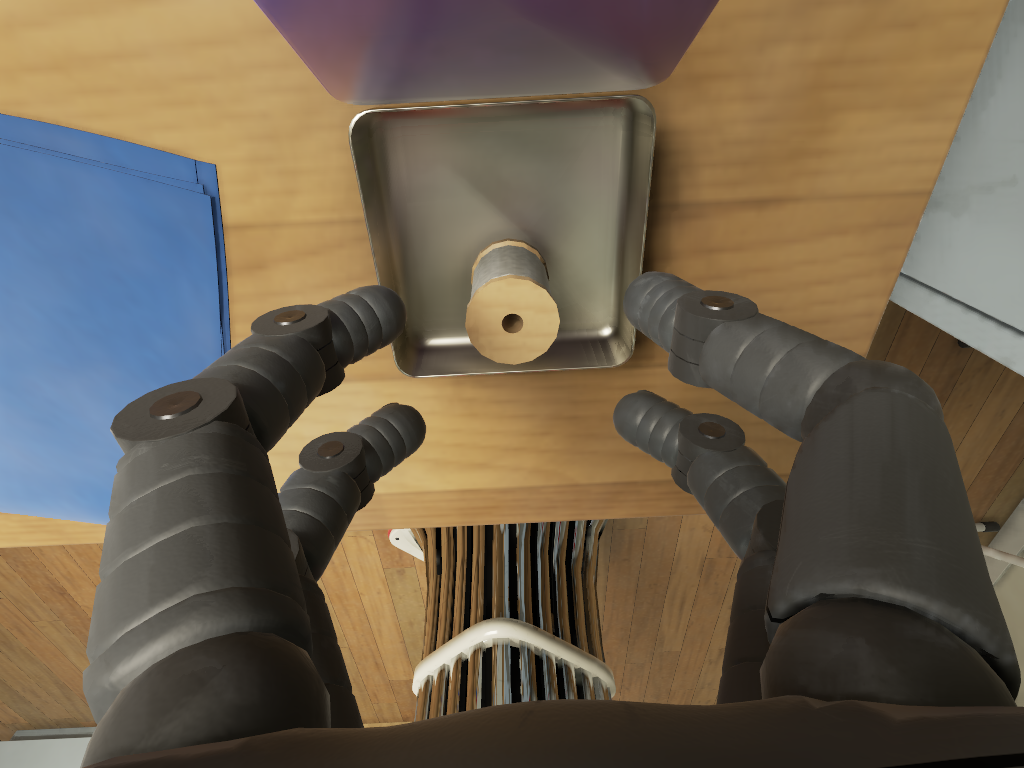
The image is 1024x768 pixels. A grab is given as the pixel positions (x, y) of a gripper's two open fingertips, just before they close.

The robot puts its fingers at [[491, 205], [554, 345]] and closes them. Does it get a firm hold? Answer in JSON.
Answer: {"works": true}

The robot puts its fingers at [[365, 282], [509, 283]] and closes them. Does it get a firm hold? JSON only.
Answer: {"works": false, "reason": "finger_hits_object"}

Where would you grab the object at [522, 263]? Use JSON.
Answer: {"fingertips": [[440, 291], [581, 281]]}

